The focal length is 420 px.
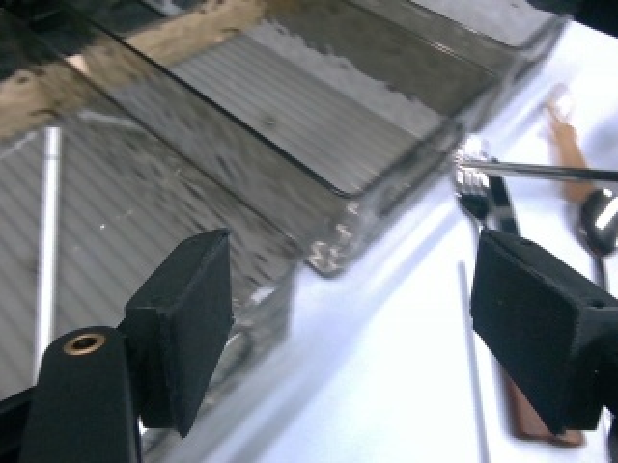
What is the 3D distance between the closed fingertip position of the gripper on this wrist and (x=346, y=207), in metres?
0.084

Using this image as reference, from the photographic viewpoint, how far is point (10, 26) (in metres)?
0.262

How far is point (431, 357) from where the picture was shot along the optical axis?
228 mm

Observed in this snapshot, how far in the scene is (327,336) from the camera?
0.758 ft

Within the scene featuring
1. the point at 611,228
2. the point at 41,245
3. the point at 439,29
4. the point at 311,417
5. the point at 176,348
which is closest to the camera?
the point at 176,348

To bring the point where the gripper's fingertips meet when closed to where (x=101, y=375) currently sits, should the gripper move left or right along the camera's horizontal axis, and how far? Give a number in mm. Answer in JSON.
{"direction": "left", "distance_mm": 41}

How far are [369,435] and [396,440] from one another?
13mm

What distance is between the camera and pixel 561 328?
0.071 m

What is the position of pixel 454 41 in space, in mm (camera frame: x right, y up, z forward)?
(109, 142, 309)

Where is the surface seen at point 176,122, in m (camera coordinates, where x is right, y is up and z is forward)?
(-0.083, 0.069, 0.266)

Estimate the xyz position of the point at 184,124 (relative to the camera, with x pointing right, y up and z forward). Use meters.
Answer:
(-0.077, 0.066, 0.260)

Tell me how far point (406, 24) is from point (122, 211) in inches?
9.85

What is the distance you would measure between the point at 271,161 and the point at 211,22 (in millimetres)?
244

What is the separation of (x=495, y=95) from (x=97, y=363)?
33.7 cm

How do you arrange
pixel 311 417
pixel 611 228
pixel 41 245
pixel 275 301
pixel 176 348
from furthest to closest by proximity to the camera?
pixel 611 228, pixel 41 245, pixel 311 417, pixel 275 301, pixel 176 348

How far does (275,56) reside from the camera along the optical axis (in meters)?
0.385

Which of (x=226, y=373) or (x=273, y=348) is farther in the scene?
(x=273, y=348)

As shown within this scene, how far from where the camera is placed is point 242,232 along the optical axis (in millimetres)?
204

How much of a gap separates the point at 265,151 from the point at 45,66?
165 mm

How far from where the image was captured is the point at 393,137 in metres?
0.332

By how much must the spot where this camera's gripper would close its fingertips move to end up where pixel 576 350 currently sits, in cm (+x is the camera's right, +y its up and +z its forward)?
(3.3, -1.2, -4.4)

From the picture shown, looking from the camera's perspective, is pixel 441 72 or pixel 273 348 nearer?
pixel 273 348

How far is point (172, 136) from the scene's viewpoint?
28.1 centimetres

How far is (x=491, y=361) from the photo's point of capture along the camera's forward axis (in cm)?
23.0

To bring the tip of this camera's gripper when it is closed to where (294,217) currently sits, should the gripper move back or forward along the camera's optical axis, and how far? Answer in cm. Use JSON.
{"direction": "forward", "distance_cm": 11.9}

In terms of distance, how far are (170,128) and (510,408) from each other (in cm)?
26.1

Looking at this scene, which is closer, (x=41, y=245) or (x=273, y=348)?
(x=273, y=348)
